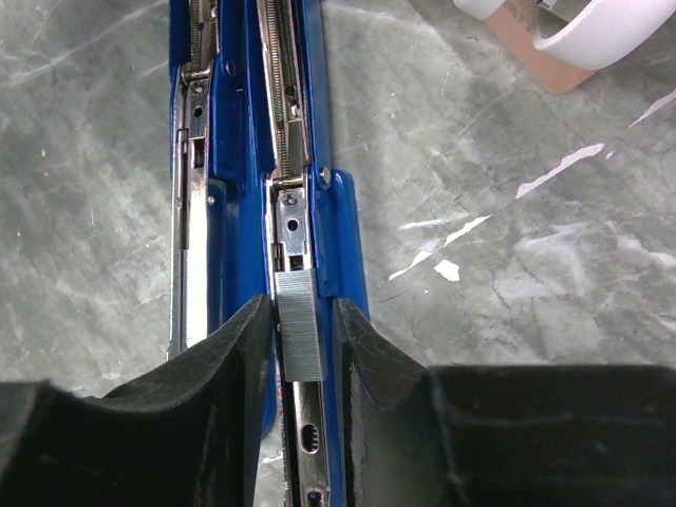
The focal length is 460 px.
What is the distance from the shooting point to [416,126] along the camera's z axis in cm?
17.0

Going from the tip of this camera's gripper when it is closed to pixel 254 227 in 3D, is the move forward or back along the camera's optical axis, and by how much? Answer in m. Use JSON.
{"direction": "forward", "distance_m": 0.031}

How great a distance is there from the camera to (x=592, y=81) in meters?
0.152

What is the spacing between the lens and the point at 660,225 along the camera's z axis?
146 mm

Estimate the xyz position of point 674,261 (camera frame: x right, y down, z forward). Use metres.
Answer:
(0.104, 0.002, 0.144)

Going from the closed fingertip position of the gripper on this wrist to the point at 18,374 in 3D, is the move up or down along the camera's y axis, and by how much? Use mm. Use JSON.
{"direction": "down", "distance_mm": 45}

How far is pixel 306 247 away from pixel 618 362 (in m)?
0.107

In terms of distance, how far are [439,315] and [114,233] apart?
153 mm

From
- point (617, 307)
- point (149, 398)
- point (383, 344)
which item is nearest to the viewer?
point (149, 398)

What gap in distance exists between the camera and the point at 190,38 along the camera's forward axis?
17.5cm

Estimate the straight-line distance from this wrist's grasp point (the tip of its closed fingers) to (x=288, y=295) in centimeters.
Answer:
0.8

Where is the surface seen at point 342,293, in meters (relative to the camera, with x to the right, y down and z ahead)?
(0.001, 0.014, 0.166)

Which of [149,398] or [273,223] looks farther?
[273,223]

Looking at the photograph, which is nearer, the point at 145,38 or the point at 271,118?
the point at 271,118

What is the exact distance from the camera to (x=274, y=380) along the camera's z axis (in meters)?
0.155

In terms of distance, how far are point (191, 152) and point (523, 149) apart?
0.383 feet

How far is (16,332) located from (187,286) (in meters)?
0.136

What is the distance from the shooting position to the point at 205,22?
172mm

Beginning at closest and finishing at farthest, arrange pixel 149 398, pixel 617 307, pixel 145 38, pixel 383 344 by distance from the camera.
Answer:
1. pixel 149 398
2. pixel 383 344
3. pixel 617 307
4. pixel 145 38

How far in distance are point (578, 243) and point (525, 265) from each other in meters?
0.018

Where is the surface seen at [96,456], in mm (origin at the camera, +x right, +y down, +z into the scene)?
(-22, 18, 41)

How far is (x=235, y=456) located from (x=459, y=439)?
6.7 cm

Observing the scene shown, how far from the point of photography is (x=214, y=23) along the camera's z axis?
0.563 ft

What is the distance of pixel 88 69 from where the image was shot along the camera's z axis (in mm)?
219

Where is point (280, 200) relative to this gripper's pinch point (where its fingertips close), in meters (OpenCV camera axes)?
(-0.008, -0.037, 0.010)

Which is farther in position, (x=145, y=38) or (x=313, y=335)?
(x=145, y=38)

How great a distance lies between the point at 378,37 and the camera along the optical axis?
0.174 m
